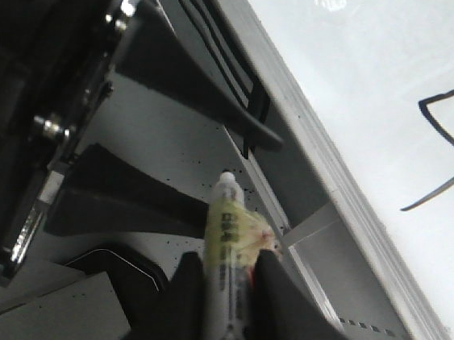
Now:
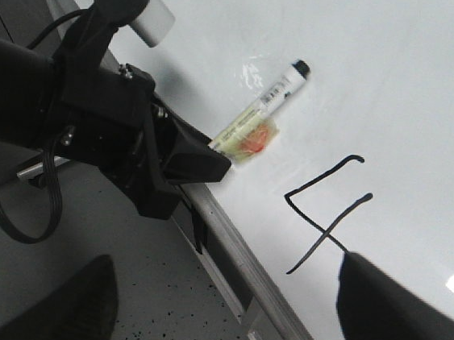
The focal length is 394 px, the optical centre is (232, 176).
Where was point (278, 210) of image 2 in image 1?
[404, 123]
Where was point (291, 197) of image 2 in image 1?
[430, 106]
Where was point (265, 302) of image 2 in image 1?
[363, 241]
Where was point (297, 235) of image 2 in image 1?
[429, 161]
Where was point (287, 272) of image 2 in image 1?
[402, 209]
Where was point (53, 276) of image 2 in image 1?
hidden
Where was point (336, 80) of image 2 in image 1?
out of view
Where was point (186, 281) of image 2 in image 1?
hidden
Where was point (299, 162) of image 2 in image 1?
out of view
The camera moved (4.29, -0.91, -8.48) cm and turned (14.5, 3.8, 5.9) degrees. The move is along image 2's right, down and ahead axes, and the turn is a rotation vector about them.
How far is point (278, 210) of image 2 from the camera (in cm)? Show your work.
Same point in image 1: (404, 123)
Lens distortion: small
Without the rotation = (404, 123) rotated by (-14.5, -3.8, -5.9) degrees = (372, 208)
Shift in x = 372 - 278 = 94 px
Pixels from centre = 372 - 232 = 140 px
Depth = (focal length * move right - pixels from centre * move ahead) / shift = (394 * 4.29 - 140 * (-8.48)) / 94 = (1690.26 - (-1187.2)) / 94 = 2877.46 / 94 = 30.6 cm
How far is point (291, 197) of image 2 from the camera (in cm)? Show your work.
Same point in image 1: (430, 106)
Lens distortion: small
Without the rotation = (430, 106) rotated by (-14.5, -3.8, -5.9) degrees = (392, 189)
Shift in x = 392 - 291 = 101 px
Pixels from centre = 392 - 232 = 160 px
Depth = (focal length * move right - pixels from centre * move ahead) / shift = (394 * 4.29 - 160 * (-8.48)) / 101 = (1690.26 - (-1356.8)) / 101 = 3047.06 / 101 = 30.2 cm
